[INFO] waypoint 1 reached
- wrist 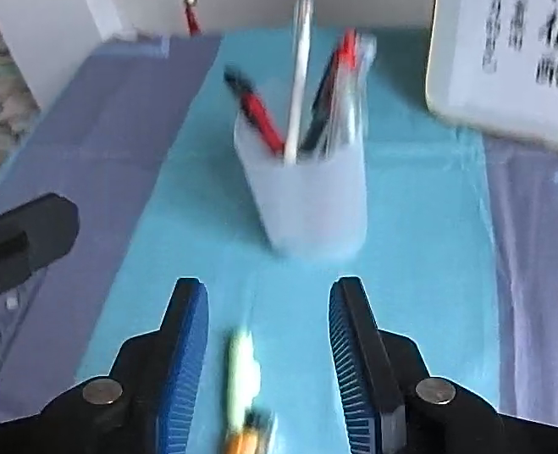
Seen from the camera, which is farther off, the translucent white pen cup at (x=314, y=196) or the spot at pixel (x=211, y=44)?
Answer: The spot at pixel (x=211, y=44)
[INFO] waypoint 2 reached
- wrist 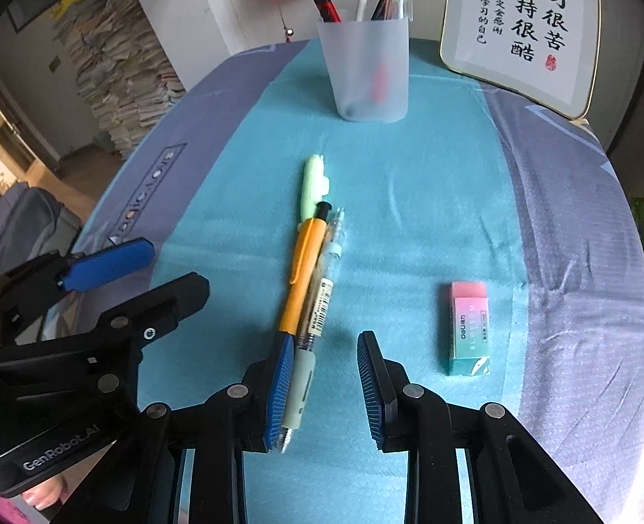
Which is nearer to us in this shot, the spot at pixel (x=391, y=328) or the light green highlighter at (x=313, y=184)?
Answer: The spot at pixel (x=391, y=328)
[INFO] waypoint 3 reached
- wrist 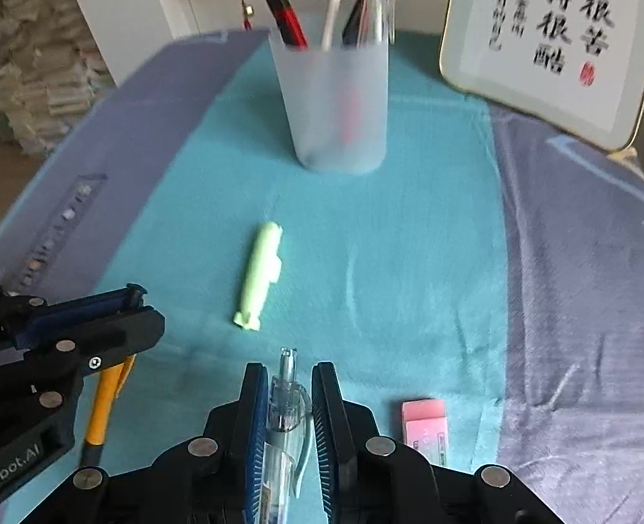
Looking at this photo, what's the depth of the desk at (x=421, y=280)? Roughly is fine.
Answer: 20 cm
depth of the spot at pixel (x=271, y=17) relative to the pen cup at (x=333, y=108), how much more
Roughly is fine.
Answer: 39 cm
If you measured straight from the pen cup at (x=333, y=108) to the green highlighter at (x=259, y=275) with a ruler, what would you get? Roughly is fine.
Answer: 11 cm
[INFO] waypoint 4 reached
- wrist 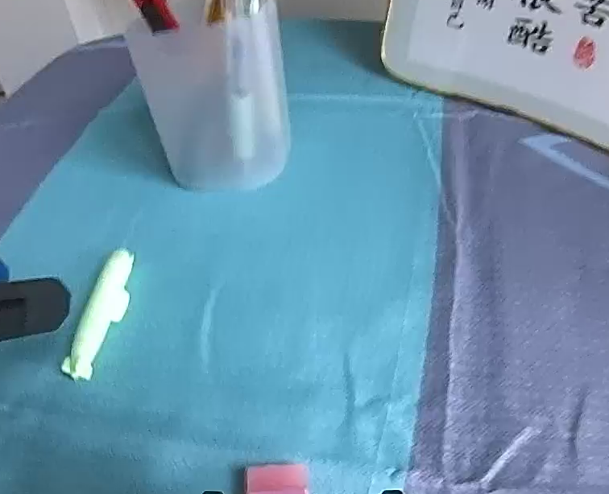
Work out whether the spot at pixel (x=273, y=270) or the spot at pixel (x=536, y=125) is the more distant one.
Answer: The spot at pixel (x=536, y=125)
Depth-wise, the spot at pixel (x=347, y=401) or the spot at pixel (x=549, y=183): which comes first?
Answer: The spot at pixel (x=347, y=401)
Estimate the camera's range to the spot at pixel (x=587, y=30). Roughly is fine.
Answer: 25 cm
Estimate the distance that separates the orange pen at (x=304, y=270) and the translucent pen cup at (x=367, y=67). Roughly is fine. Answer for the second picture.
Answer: 16 cm
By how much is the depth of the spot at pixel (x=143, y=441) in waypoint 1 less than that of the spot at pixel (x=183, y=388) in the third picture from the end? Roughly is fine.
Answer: 7 cm
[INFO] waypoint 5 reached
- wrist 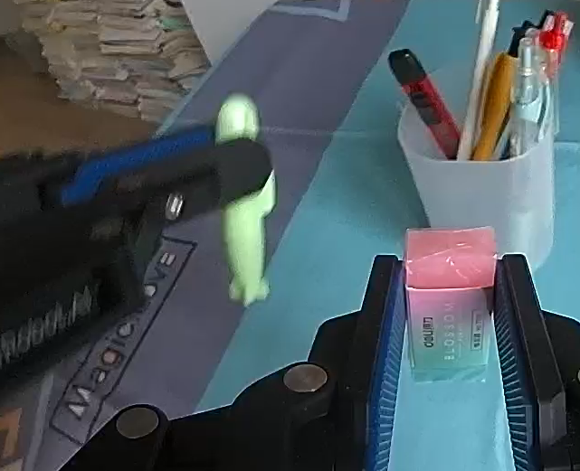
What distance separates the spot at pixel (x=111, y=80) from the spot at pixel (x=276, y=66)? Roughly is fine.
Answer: 114 cm
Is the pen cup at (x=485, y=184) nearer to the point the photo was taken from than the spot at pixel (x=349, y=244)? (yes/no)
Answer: Yes
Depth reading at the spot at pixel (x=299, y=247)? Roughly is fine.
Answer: 35 cm
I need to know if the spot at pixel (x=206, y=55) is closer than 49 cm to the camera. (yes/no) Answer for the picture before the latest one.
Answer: Yes
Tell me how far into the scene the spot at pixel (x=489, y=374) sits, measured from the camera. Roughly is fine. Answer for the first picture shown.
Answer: 26 cm
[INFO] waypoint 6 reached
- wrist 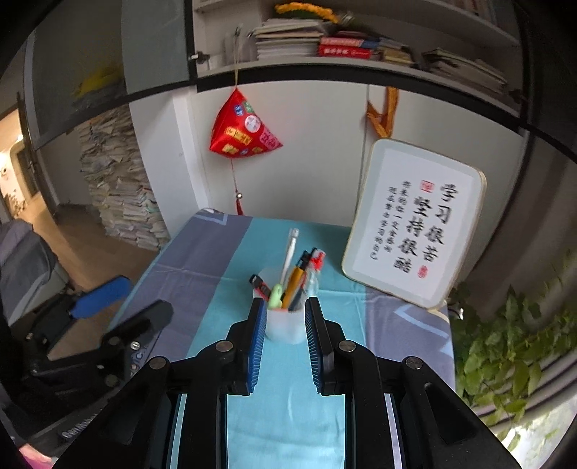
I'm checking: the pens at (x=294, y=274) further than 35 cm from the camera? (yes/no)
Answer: No
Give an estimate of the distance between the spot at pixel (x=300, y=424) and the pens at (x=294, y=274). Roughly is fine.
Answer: 19 cm
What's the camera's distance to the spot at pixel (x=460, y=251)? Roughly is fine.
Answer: 26 cm
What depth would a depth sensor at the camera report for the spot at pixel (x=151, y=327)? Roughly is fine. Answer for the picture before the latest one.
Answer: 35 cm
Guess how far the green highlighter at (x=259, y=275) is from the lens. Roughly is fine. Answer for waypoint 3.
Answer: 20 cm
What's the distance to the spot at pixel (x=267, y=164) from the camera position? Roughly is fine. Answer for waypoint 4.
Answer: 26 cm
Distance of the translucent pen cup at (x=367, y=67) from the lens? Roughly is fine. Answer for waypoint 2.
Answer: 16 cm
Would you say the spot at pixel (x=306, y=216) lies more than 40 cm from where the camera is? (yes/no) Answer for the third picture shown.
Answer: No
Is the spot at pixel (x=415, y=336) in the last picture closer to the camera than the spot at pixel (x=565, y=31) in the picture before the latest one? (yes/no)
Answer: No
